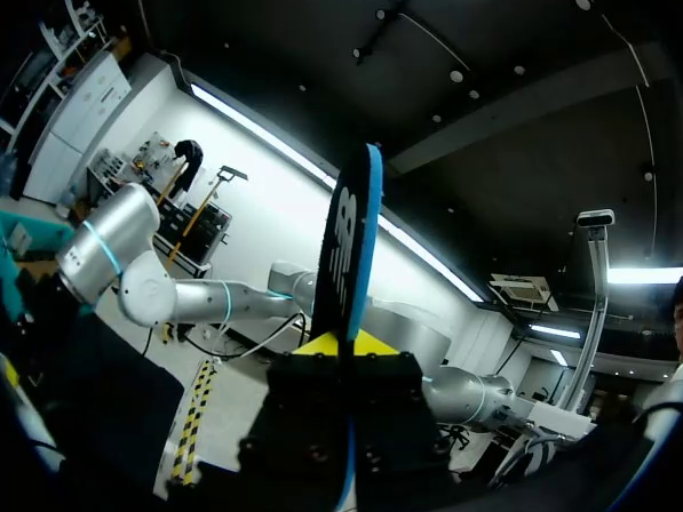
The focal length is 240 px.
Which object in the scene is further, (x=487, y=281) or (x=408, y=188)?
(x=487, y=281)

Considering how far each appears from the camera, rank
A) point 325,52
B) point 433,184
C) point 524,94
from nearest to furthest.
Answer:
point 524,94
point 325,52
point 433,184

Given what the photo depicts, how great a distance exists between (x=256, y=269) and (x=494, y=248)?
399.4cm

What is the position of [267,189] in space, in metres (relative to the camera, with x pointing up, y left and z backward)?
(0.885, 0.995, -3.026)

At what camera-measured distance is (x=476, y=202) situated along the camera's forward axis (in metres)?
3.04

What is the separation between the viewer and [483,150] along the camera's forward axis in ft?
7.09

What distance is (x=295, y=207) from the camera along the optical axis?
10.352 ft

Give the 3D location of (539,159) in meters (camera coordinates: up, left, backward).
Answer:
(0.977, -2.070, -1.725)

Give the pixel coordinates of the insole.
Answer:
(357, 237)

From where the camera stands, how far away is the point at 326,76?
7.384 feet

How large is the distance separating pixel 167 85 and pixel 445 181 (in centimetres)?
453.5

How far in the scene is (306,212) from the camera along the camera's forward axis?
125.98 inches

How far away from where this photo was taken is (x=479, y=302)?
445.9 centimetres

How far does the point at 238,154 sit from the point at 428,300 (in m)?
3.82

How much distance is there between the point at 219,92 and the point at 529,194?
166.42 inches

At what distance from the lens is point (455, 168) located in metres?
2.69

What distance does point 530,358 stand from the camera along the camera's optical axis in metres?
5.34

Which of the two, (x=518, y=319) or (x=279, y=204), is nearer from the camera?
(x=279, y=204)
